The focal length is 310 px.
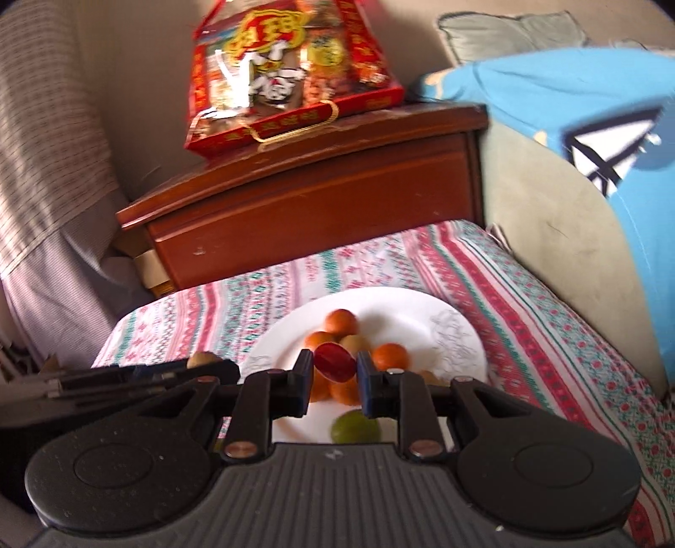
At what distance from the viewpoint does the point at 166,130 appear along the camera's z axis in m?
0.65

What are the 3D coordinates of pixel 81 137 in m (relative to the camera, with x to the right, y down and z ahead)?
(-0.533, -0.309, 0.448)

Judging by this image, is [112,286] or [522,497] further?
[112,286]

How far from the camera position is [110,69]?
1.711ft

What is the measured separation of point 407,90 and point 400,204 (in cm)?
31.6

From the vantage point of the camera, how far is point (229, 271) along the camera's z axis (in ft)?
1.35

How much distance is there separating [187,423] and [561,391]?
23.1 centimetres

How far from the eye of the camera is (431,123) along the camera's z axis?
0.31 meters

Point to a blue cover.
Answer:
(591, 110)

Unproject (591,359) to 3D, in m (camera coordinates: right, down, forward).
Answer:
(0.196, 0.058, 0.174)

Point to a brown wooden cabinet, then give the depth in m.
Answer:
(320, 185), 0.358 m

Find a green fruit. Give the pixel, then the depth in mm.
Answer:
(355,427), 178 mm

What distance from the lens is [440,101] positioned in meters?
0.39

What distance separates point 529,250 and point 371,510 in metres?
0.34

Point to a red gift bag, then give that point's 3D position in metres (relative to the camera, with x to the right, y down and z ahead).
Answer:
[291,71], at (-0.069, -0.354, 0.435)

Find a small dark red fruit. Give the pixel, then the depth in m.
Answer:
(335, 362), 0.137 m

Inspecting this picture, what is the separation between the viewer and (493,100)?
0.27 m

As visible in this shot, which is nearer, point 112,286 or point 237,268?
point 237,268

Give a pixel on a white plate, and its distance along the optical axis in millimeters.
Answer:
(404,307), 290 millimeters

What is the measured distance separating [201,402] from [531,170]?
329mm

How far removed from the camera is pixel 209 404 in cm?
7.7

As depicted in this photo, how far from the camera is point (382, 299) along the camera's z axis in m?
0.31

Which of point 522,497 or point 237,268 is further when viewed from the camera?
point 237,268
